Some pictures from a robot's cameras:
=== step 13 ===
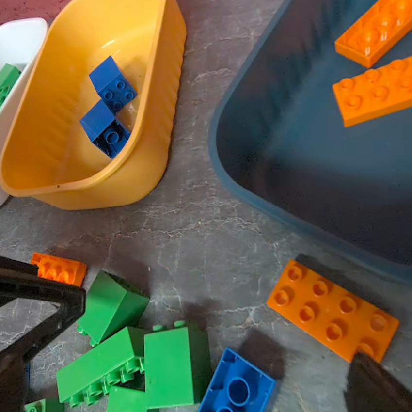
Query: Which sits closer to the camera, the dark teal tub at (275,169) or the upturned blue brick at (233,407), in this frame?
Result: upturned blue brick
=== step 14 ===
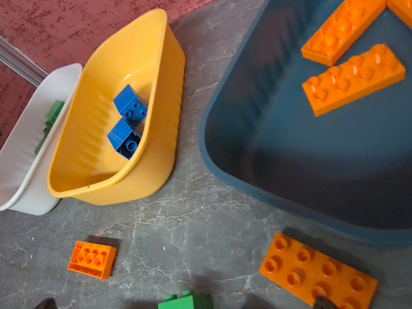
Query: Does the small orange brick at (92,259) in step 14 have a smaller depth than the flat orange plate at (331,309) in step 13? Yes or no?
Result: No.
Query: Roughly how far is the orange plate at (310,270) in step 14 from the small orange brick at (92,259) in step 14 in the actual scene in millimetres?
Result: 228
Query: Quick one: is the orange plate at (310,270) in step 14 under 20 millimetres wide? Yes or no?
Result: No.
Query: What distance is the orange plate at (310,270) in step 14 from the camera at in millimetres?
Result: 171
